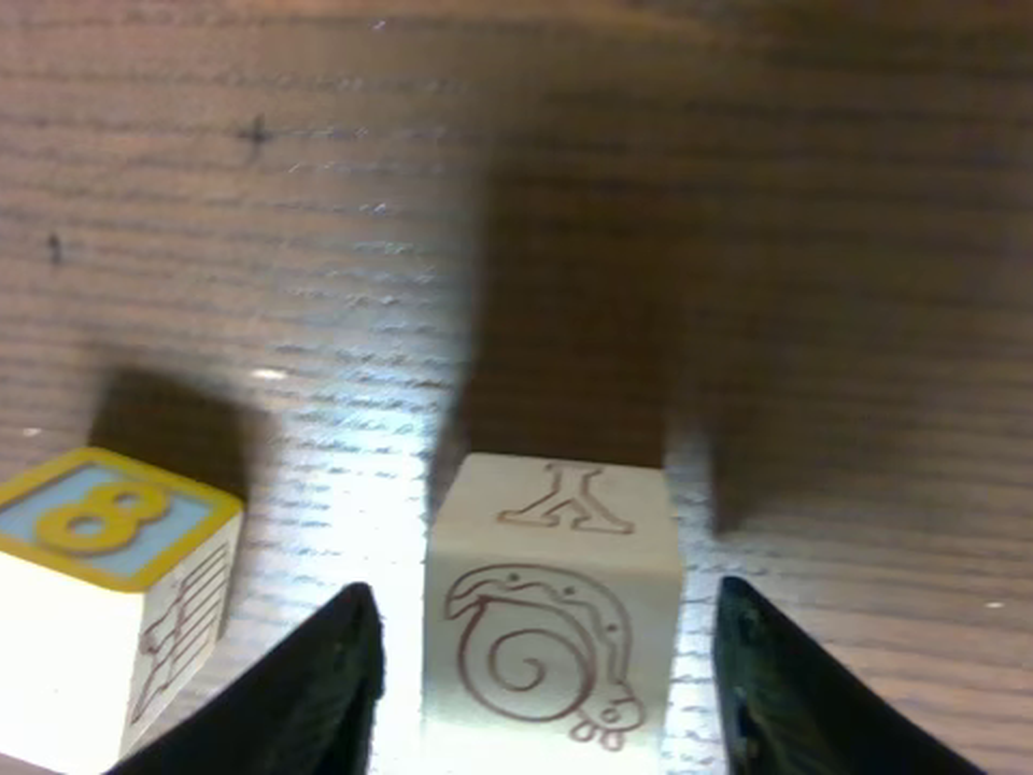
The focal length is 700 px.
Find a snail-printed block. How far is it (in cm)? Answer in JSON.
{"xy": [552, 593], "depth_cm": 8.6}
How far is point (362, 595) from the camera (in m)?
0.088
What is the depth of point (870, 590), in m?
0.108
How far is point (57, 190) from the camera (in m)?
0.105
